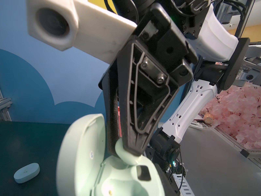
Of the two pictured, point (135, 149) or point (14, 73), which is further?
point (14, 73)

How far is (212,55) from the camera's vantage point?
28.3cm

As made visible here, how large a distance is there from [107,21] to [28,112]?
26.72 inches

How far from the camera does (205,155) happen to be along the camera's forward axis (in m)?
0.52

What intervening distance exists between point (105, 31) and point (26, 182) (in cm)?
44.0

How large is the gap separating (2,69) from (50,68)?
0.19 metres

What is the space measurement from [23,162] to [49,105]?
0.869ft

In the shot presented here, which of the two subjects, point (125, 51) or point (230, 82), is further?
point (230, 82)

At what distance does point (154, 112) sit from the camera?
0.310 feet

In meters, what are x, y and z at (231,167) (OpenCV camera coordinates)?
(0.446, 0.285, 0.484)

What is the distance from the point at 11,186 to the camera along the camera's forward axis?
272mm

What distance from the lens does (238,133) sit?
2.309ft

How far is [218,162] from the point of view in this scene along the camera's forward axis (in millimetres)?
491

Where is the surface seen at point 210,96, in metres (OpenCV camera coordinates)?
(0.238, -0.003, 0.339)

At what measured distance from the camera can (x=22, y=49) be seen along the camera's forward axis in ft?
1.46

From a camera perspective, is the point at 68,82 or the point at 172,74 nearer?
the point at 172,74

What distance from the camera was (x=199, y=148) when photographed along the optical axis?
0.56 m
